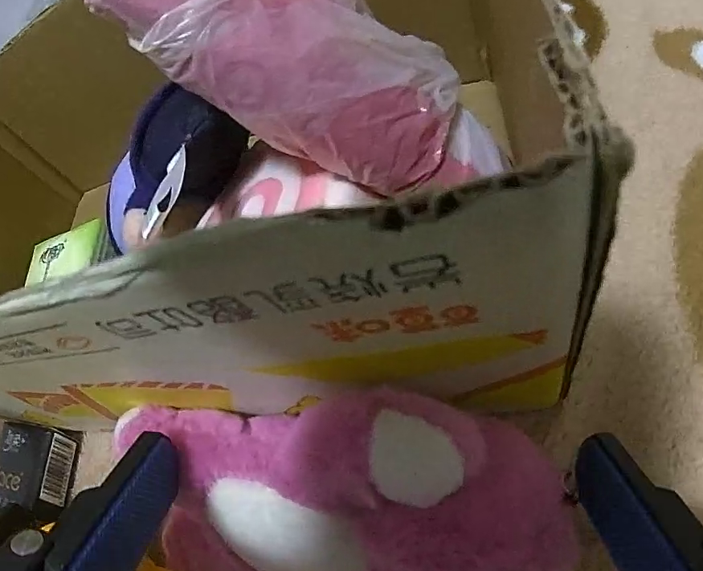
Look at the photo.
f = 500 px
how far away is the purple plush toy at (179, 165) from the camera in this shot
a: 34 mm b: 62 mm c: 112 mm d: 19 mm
c: 112 mm
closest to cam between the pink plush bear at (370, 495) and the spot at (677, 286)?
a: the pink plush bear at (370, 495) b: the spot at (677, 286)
a: the pink plush bear at (370, 495)
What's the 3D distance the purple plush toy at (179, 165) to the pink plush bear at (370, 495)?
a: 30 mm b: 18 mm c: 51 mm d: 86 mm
d: 86 mm
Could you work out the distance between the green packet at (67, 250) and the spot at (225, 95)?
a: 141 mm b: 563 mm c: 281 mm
a: 141 mm
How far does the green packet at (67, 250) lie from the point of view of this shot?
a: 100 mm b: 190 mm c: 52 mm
b: 190 mm
